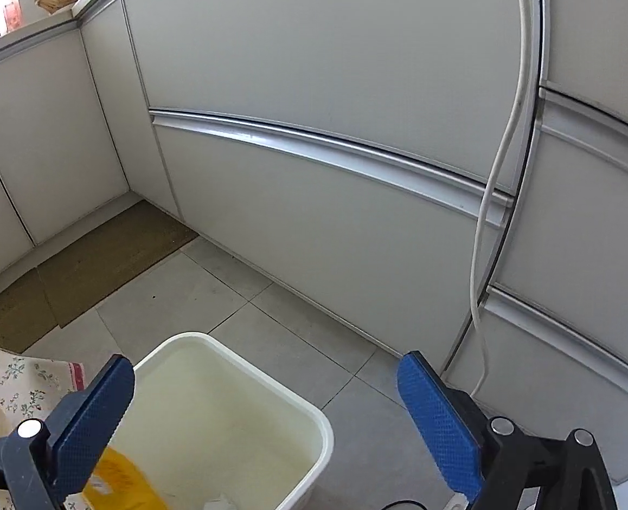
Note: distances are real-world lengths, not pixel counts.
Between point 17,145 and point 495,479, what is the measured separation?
1153 mm

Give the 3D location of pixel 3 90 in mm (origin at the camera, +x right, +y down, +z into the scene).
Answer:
(-856, -495, 549)

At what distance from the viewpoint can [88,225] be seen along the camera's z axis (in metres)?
0.983

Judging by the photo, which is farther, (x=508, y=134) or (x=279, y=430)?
(x=279, y=430)

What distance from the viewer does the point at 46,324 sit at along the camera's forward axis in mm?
683

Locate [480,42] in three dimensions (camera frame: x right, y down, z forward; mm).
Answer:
(147, -177, 214)

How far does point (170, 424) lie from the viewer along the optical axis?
0.363 meters

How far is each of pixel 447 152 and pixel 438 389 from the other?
270 mm

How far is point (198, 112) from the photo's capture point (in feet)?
1.745

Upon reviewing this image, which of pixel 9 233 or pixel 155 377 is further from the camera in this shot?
pixel 9 233

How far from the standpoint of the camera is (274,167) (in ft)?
1.592

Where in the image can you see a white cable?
(484, 215)

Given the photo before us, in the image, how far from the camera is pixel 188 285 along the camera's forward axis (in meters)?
0.795

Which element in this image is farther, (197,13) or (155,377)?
(197,13)

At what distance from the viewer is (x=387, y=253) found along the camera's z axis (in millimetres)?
430

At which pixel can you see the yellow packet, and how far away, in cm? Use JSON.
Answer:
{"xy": [127, 498], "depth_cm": 20.6}

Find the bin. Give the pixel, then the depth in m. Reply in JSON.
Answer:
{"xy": [316, 428], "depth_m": 0.278}

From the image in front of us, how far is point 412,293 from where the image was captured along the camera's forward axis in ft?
1.424

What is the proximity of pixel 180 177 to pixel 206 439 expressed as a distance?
0.568 m

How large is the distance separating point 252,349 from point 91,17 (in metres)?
0.964
